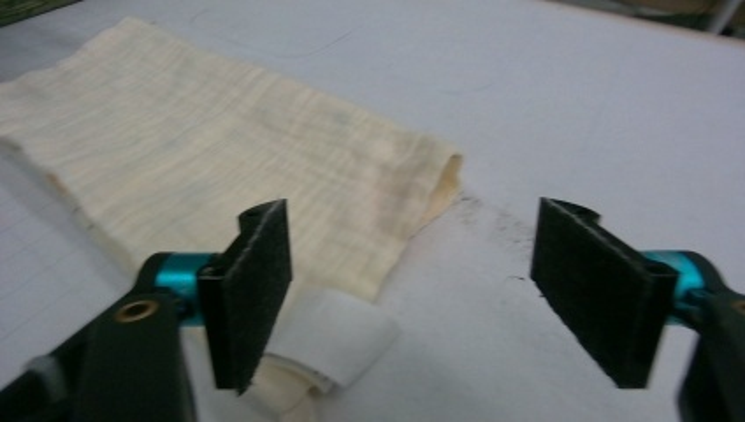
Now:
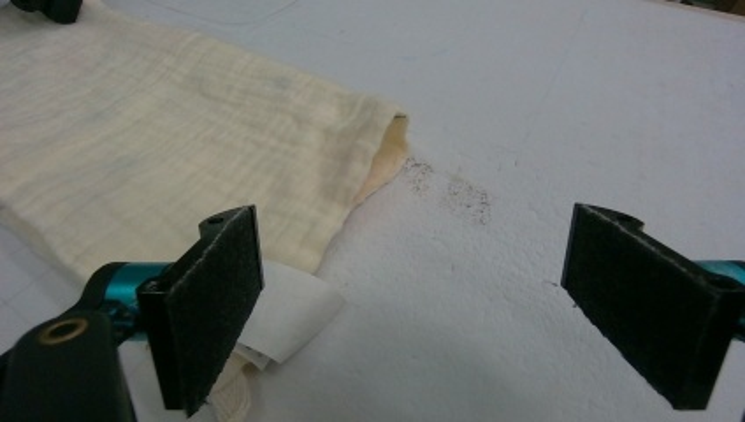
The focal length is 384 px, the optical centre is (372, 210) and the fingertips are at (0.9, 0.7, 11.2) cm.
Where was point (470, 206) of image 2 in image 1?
[517, 241]
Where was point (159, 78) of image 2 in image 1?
[225, 108]
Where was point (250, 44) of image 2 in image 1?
[304, 77]
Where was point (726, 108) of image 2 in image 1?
out of view
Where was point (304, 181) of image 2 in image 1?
[362, 214]
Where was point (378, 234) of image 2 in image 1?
[430, 266]
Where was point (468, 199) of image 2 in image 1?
[516, 234]
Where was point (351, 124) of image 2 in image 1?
[408, 161]
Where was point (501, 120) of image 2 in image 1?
[547, 156]
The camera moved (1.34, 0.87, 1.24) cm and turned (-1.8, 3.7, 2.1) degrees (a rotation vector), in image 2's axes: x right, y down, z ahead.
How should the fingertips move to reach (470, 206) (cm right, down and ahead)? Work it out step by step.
Match in image 1: (517, 241)
Lens distortion: small, but the point shifts too little to triangulate reliably
Estimated depth ≈ 16.9 cm
Right of the camera = (x − centre x) × depth / focal length = (470 − 372) × 16.9 / 384 = 4.3 cm
Down from the camera = (y − centre y) × depth / focal length = (206 − 210) × 16.9 / 384 = -0.2 cm
From the fingertips = (right, down, depth) − fingertips = (4.3, -0.2, 16.9) − (0.9, 0.7, 11.2) = (3.4, -0.9, 5.7) cm
Is that point where the fingertips would close? no
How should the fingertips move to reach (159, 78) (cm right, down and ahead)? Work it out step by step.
Match in image 1: (225, 108)
Lens distortion: small
With the camera's turn undone = (225, 108) rotated by (1.8, -3.7, -2.1) degrees = (190, 98)
Parallax in x = 190 − 159 = 31 px
Pixels from centre = 190 − 372 = -182 px
Depth = (focal length × move right − pixels from centre × move ahead) / parallax = (384 × 1.34 − (-182) × 1.24) / 31 = (514.56 − (-225.68)) / 31 = 740.24 / 31 = 23.9 cm
Right of the camera ≈ -13.4 cm
Down from the camera ≈ -8.3 cm
From the fingertips = (right, down, depth) − fingertips = (-13.4, -8.3, 23.9) − (0.9, 0.7, 11.2) = (-14.3, -9.0, 12.7) cm
Is that point where the fingertips would close? no
